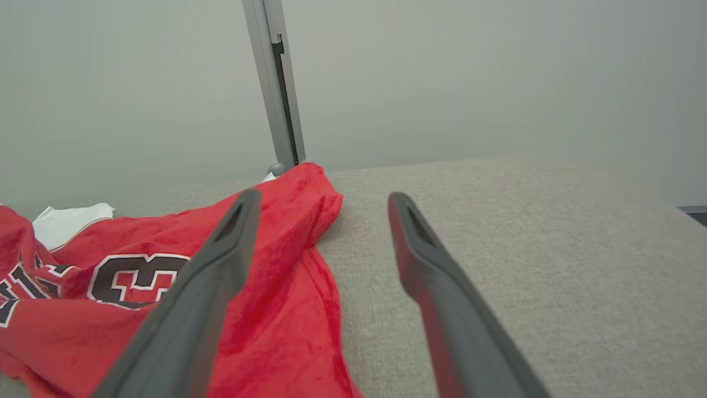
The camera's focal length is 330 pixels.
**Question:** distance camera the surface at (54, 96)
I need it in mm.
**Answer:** Depth: 589 mm.

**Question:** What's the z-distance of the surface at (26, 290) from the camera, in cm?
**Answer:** Close to 21.0 cm.

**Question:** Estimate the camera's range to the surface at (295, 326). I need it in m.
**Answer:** Maybe 0.208 m.

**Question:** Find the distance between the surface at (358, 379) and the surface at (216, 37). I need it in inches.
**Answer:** Around 23.3 in, point to point.

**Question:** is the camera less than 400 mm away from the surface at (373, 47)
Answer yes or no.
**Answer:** no

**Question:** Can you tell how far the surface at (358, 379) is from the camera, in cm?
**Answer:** Its depth is about 18.9 cm.

